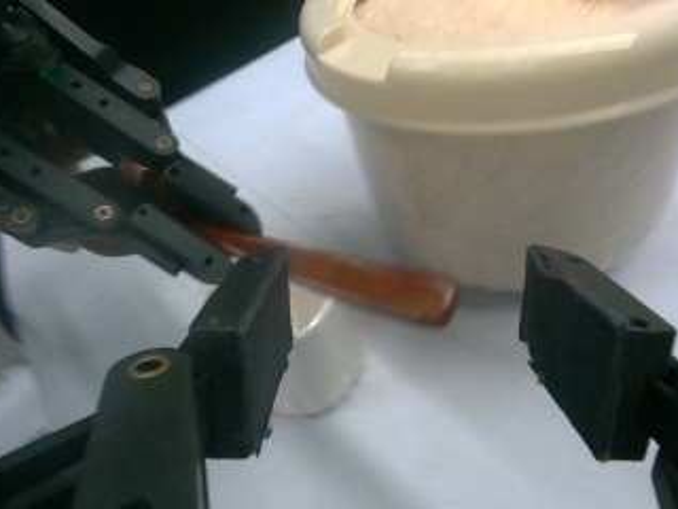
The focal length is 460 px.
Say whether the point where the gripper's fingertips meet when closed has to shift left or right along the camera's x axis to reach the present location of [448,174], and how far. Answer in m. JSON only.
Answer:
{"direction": "right", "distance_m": 0.030}

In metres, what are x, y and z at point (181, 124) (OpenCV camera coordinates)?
(-0.172, -0.143, 0.513)

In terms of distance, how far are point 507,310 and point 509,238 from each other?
6.4 centimetres

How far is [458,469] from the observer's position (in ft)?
0.673

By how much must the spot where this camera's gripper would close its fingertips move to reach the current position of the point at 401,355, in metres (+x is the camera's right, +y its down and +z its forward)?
(0.019, 0.049, 0.140)

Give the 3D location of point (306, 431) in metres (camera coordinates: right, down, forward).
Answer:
(-0.016, 0.091, 0.237)

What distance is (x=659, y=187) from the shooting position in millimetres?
195

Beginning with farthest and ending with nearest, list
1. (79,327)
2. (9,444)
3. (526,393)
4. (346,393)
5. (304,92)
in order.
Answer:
1. (304,92)
2. (79,327)
3. (9,444)
4. (346,393)
5. (526,393)

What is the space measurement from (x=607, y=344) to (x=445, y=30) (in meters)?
0.174

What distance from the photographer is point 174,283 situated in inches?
13.57

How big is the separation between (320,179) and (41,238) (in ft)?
0.838

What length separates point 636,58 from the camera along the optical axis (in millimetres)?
136

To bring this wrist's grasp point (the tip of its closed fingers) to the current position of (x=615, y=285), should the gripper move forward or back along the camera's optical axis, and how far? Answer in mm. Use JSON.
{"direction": "back", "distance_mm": 34}

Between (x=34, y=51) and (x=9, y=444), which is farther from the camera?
(x=9, y=444)

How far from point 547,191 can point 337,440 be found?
0.153m

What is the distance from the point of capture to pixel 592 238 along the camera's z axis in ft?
0.664

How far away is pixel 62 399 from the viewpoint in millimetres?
294

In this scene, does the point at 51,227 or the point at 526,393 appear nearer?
the point at 51,227

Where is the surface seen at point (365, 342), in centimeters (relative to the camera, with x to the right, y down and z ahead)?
(1.6, 5.0, 26.4)

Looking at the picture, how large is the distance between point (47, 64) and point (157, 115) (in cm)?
3.6

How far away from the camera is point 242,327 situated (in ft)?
0.233

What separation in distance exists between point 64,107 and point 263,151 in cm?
27.7

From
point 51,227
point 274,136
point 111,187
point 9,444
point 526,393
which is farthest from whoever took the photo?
point 274,136

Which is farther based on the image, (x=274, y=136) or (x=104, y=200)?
(x=274, y=136)

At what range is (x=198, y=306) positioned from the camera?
323mm

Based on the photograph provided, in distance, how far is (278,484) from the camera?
223 millimetres

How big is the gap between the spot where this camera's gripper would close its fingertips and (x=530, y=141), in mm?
90
